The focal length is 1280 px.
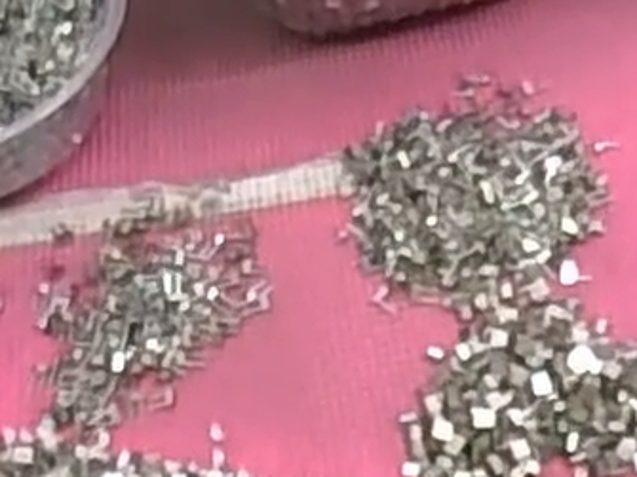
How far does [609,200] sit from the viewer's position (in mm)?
456

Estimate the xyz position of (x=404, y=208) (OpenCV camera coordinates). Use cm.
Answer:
(3.1, -1.1, 46.0)

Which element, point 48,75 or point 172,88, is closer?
point 48,75

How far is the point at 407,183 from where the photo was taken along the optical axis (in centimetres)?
46.6

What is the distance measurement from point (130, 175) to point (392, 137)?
0.101 metres

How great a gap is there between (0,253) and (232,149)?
0.093 meters

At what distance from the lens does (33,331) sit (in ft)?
1.493

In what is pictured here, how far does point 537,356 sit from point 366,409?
0.059 metres

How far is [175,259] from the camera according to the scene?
46.5 centimetres

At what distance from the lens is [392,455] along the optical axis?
415 mm

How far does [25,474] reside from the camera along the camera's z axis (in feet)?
1.387

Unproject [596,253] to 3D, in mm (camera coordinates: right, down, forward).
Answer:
(97, 5, 445)

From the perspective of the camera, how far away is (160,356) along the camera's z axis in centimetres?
44.4

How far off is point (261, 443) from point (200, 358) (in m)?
0.039

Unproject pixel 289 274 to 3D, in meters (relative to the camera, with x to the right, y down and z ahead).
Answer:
(-0.010, 0.013, 0.457)

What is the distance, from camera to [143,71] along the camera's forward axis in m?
0.514

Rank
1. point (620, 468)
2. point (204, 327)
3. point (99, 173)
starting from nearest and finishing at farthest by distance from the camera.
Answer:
point (620, 468)
point (204, 327)
point (99, 173)

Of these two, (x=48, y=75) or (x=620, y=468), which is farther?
(x=48, y=75)

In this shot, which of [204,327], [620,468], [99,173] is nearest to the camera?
[620,468]

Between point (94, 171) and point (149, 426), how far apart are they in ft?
0.366

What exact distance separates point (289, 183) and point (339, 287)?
5.1 centimetres

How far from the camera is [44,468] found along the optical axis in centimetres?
42.2
